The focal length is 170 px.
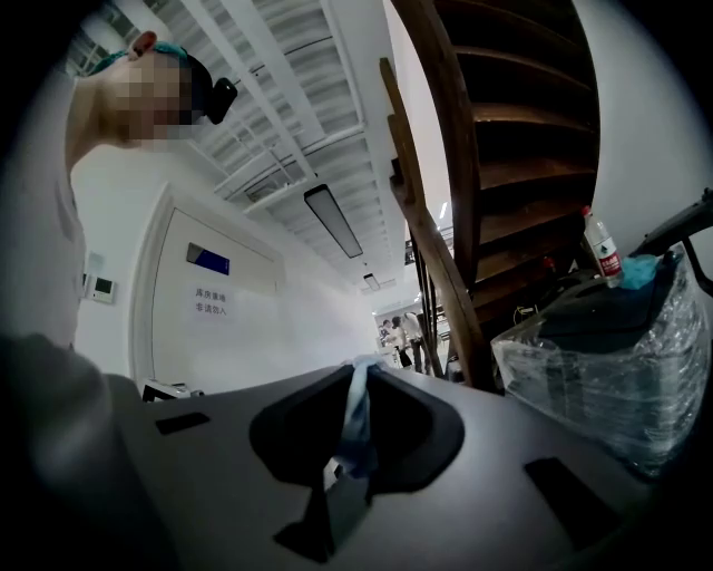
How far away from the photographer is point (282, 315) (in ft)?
4.228

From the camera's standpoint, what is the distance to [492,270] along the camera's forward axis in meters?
0.872

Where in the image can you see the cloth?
(354,419)

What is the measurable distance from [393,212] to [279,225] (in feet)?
4.313

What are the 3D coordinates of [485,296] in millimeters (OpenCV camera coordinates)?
(896, 80, 1049)

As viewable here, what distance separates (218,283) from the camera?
0.796 m

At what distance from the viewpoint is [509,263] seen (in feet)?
2.817

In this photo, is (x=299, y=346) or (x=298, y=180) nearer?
(x=298, y=180)

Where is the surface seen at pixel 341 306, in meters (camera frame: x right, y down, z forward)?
(-0.321, 0.358, 2.815)

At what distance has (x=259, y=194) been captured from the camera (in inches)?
50.56

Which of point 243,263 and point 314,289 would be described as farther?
point 314,289

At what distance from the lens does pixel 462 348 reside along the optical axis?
0.858m

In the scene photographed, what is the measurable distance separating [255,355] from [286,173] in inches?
48.22

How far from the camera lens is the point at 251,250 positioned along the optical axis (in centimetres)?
114.0

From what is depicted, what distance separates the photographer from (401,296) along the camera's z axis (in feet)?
16.242

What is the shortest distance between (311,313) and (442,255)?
1.388 meters

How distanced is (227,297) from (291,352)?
65.1cm

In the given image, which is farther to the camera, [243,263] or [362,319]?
[362,319]
